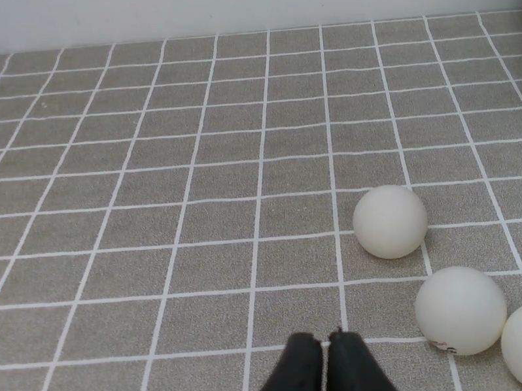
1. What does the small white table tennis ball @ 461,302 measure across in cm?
Around 3.9 centimetres.
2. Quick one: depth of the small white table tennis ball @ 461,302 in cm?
Around 25.7 centimetres.
